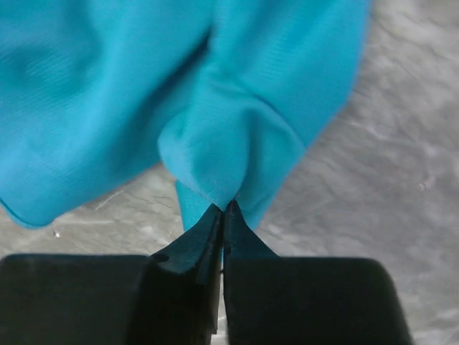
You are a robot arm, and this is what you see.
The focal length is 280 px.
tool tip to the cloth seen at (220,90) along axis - 1.0 inches
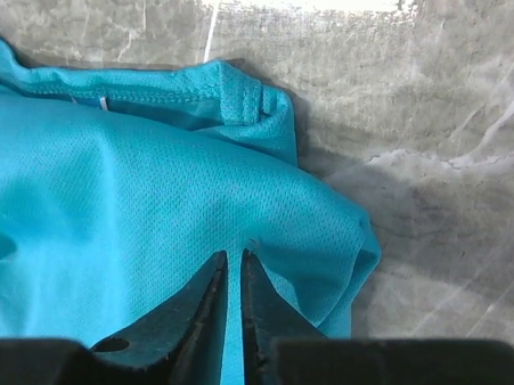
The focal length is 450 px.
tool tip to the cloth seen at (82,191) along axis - 1.5 inches
